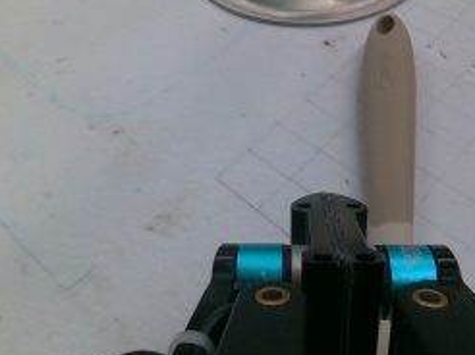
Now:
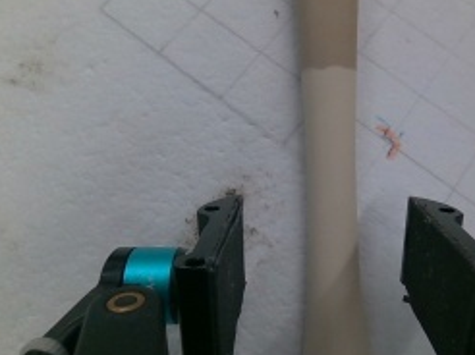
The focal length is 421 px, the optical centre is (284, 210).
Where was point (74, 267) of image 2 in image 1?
out of view
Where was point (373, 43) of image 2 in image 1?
[425, 205]
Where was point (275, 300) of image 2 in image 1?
out of view
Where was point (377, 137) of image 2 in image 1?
hidden
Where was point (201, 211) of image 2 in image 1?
on the gripper
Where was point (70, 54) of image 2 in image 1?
[192, 210]
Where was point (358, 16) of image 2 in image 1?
[412, 184]
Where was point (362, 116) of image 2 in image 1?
hidden
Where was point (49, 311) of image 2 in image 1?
out of view
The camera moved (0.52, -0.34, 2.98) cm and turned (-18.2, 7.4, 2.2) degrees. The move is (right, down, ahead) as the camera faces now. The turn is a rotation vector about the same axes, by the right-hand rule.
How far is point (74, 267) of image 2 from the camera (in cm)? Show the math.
Same point in image 1: out of view, so can't triangulate
Depth by eye ≈ 11.1 cm
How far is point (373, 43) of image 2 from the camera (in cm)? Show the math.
Same point in image 1: (425, 205)
Lens distortion: small
Corrected for the turn = (425, 205) rotated by (18.2, -7.4, -2.2) degrees = (370, 64)
Disparity in y = 64 - 43 = 21 px
Pixels from centre = 64 - 210 = -146 px
Depth = (focal length · move down - pixels from centre · move ahead) / disparity = (421 · (-0.34) - (-146) · 2.98) / 21 = (-143.14 - (-435.08)) / 21 = 291.94 / 21 = 13.9 cm
